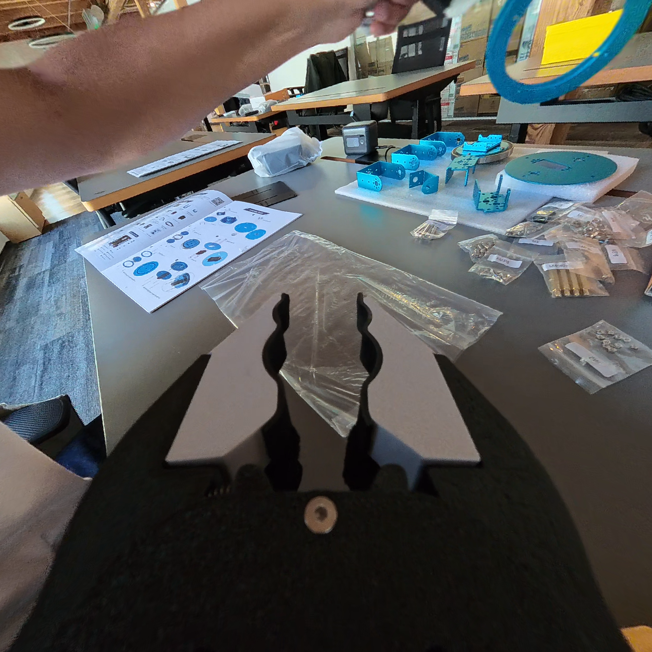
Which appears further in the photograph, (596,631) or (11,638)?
(11,638)

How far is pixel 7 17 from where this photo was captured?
4.445 metres

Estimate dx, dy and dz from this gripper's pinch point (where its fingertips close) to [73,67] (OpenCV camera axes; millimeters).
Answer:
(-238, -230, 107)

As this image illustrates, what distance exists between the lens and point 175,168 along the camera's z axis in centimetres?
100.5

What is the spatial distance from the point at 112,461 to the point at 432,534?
68mm

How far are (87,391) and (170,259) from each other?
1.375 meters

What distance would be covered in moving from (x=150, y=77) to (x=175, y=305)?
23.8 cm

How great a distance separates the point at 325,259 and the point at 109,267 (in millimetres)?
388

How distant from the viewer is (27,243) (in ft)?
11.204

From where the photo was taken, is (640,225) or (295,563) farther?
(640,225)

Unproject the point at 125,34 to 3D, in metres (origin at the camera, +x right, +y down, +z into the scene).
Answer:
(-0.198, -0.287, 0.269)

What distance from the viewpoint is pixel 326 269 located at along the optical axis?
33.8cm

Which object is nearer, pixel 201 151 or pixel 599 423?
pixel 599 423

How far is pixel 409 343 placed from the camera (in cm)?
9.9

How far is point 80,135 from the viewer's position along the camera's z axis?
11.07 inches

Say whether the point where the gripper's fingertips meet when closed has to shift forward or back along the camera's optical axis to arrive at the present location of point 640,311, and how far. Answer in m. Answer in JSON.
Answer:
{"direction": "forward", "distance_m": 0.058}

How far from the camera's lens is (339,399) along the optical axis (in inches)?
8.19

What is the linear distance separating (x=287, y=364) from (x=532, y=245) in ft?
0.937

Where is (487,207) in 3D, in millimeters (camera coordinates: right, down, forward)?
(210, -154, 356)

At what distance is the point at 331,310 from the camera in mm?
282

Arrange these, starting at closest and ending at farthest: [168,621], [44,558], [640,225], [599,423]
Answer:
[168,621] → [599,423] → [44,558] → [640,225]

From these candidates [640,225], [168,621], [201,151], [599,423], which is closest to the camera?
[168,621]

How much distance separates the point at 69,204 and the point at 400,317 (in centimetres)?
602.4

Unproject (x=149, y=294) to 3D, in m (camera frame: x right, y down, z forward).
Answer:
(-0.242, -0.043, 0.377)

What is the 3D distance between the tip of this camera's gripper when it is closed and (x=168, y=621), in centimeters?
12.9

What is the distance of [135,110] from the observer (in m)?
0.287

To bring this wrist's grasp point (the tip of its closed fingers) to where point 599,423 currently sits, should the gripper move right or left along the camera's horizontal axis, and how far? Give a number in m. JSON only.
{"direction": "right", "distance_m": 0.163}
